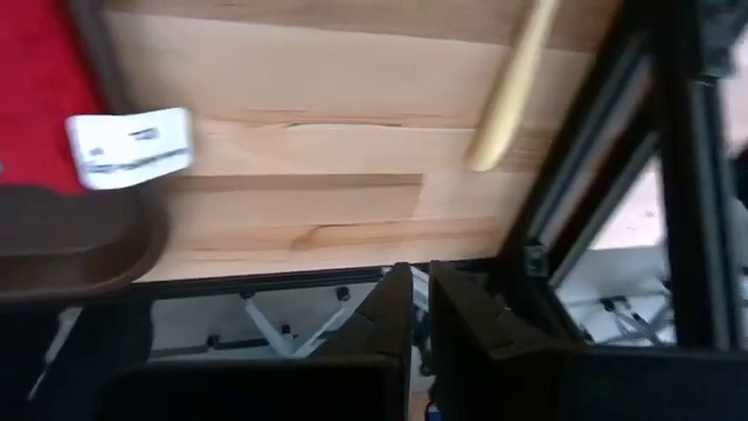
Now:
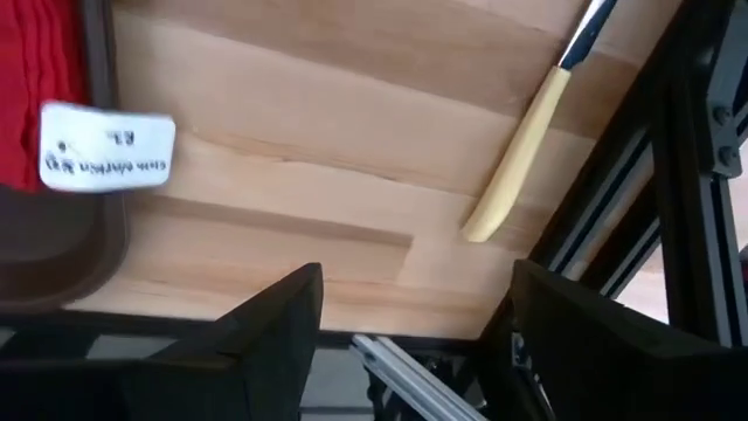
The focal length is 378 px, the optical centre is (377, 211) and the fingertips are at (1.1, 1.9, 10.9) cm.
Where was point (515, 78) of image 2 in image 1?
[504, 8]
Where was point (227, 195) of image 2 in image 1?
[245, 166]
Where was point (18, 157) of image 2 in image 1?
[58, 167]
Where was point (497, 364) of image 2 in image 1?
[516, 277]
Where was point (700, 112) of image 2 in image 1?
[694, 13]
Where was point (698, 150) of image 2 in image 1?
[690, 53]
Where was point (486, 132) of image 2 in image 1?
[482, 64]
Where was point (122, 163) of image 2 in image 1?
[148, 156]
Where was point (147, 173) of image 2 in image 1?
[172, 160]
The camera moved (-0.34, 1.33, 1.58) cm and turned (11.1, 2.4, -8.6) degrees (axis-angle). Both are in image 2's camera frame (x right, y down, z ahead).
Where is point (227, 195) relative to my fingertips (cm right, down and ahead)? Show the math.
Same point in image 1: (245, 166)
Lens distortion: small
Without the rotation = (245, 166) rotated by (-11.1, -2.4, 8.6) degrees = (231, 219)
Shift in y = 219 - 195 = 24 px
Pixels from centre = 219 - 211 = 8 px
Depth = (focal length * move down - pixels from centre * move ahead) / shift = (378 * 1.33 - 8 * 1.58) / 24 = (502.74 - 12.64) / 24 = 490.1 / 24 = 20.4 cm
Right of the camera = (x - centre x) * depth / focal length = (227 - 377) * 20.4 / 378 = -8.1 cm
Down from the camera = (y - centre y) * depth / focal length = (195 - 211) * 20.4 / 378 = -0.9 cm
Offset = (right, down, depth) - fingertips = (-8.1, -0.9, 20.4) - (1.1, 1.9, 10.9) = (-9.2, -2.8, 9.5) cm
Between the fingers? no
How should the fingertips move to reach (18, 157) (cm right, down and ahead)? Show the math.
Same point in image 1: (58, 167)
Lens distortion: small
Without the rotation = (58, 167) rotated by (-11.1, -2.4, 8.6) degrees = (40, 191)
Shift in y = 191 - 157 = 34 px
Pixels from centre = 191 - 211 = -20 px
Depth = (focal length * move down - pixels from centre * move ahead) / shift = (378 * 1.33 - (-20) * 1.58) / 34 = (502.74 - (-31.6)) / 34 = 534.34 / 34 = 15.7 cm
Right of the camera ≈ -15.1 cm
Down from the camera ≈ -2.3 cm
Offset = (right, down, depth) - fingertips = (-15.1, -2.3, 15.7) - (1.1, 1.9, 10.9) = (-16.2, -4.2, 4.8) cm
Between the fingers? no
